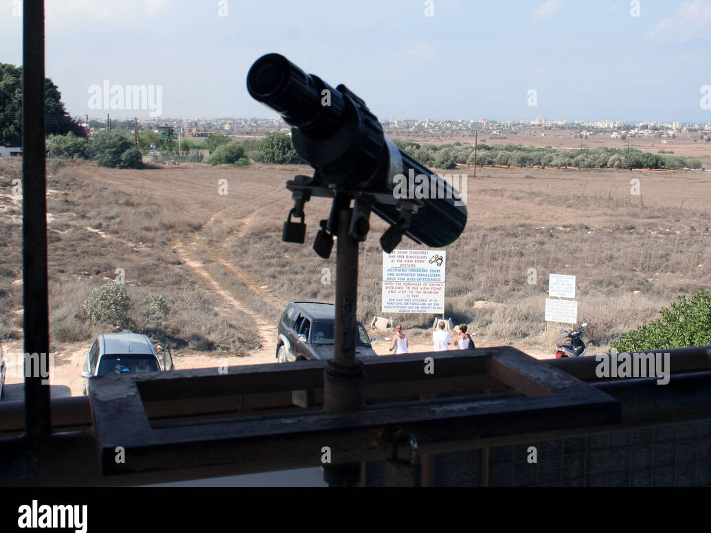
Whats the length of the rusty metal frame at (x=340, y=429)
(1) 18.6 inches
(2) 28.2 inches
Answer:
(2) 28.2 inches
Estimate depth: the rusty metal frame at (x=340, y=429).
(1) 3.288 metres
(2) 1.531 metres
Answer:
(2) 1.531 metres
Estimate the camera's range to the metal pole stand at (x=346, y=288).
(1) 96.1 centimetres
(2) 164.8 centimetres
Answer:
(2) 164.8 centimetres
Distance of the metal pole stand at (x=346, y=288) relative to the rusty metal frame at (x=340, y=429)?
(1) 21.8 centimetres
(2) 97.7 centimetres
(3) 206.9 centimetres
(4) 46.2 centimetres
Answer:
(1) 21.8 centimetres
